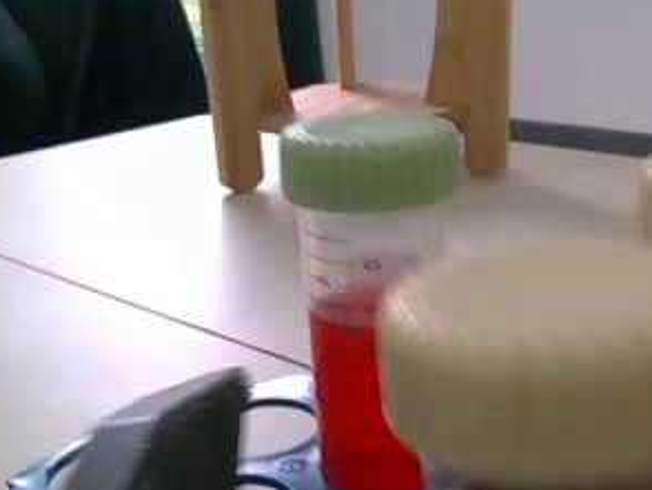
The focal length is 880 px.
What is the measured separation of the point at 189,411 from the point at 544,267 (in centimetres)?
4.2

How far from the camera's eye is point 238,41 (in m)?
0.58

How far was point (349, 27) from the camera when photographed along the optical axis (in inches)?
27.25

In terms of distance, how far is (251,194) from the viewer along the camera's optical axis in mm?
614

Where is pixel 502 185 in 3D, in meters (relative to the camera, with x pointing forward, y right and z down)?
(0.587, 0.118, -0.039)

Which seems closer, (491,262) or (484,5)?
(491,262)

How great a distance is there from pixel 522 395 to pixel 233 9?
1.723ft

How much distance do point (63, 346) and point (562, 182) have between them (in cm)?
36.1

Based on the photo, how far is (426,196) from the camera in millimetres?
160

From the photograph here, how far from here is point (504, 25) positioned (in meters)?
0.58

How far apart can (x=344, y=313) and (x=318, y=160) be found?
2.9 centimetres

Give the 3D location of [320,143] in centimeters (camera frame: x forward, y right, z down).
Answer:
(15.7, -0.1, -1.8)

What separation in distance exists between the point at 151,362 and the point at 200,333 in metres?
0.03

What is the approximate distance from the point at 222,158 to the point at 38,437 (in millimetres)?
326

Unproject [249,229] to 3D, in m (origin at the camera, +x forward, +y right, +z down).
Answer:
(0.536, -0.045, -0.008)

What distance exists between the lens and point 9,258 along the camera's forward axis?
49.3 cm

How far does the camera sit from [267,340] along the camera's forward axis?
38.0 cm

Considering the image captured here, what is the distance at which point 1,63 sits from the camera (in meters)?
0.94

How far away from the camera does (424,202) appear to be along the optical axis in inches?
6.34
